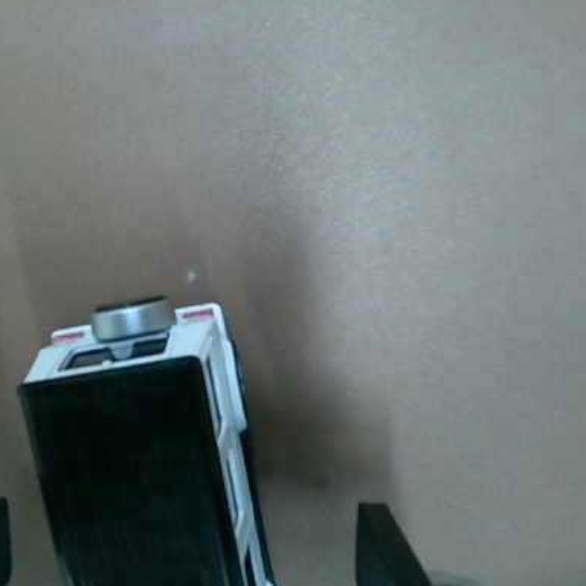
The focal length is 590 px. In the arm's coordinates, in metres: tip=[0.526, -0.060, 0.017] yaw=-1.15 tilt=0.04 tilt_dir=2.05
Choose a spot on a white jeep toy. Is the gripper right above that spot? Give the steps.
White jeep toy: pixel (145, 492)
Where the gripper would land: (189, 517)
Offset right in the picture ≈ -0.005 m
Offset up in the picture ≈ 0.022 m
Picture right, in the arm's axes = (cos(yaw), sin(yaw)) = (cos(-1.15), sin(-1.15)) = (0.408, -0.913)
Picture up, in the arm's axes = (-sin(yaw), cos(yaw)) = (0.913, 0.408)
Move = offset right × picture right + offset up × picture up = -0.005 × (0.408, -0.913) + 0.022 × (0.913, 0.408) = (0.018, 0.014) m
Goal = tip + move = (0.526, -0.060) + (0.018, 0.014) = (0.544, -0.046) m
Distance to move = √(0.018² + 0.014²) = 0.023 m
Lined up (within 0.02 m)? 0.023 ≥ 0.02, so no
